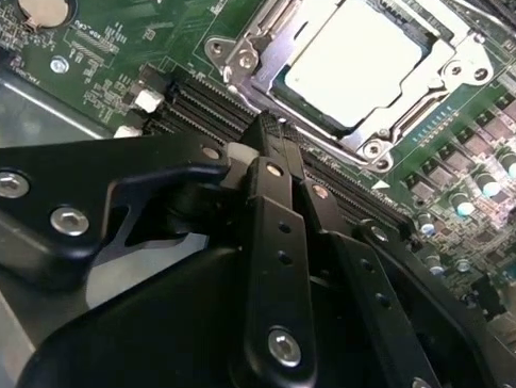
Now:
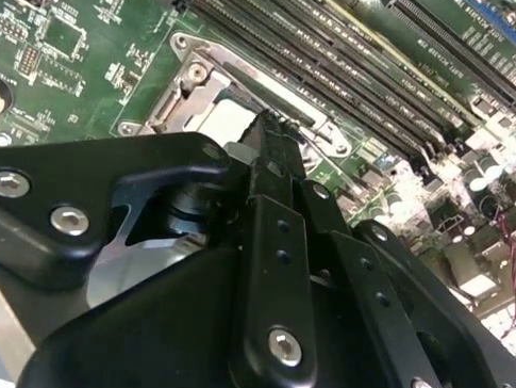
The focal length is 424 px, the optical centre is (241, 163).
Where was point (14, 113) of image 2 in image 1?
[76, 28]
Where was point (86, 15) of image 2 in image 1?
out of view
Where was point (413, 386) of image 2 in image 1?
on the gripper
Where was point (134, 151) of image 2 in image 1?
on the gripper
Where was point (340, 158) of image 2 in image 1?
[477, 86]
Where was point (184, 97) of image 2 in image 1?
out of view
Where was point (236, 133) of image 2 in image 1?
[359, 47]
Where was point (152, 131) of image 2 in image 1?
[250, 48]
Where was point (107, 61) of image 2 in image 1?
out of view
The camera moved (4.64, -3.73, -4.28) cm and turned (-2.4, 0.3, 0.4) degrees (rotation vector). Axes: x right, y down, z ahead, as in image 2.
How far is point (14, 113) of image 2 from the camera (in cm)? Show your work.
Same point in image 1: (76, 28)
Lens distortion: small
Without the rotation = (76, 28) rotated by (2.4, -0.3, -0.4) degrees = (70, 9)
Disparity in y = 9 − 113 = -104 px
Pixels from centre = 9 − 163 = -154 px
Depth = (focal length × move down − pixels from centre × move ahead) ÷ disparity = (424 × (-3.73) − (-154) × (-4.28)) ÷ (-104) = (-1581.52 − 659.12) ÷ (-104) = -2240.64 ÷ (-104) = 21.5 cm
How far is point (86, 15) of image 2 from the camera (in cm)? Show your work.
Same point in image 1: out of view, so can't triangulate
Depth ≈ 18.2 cm
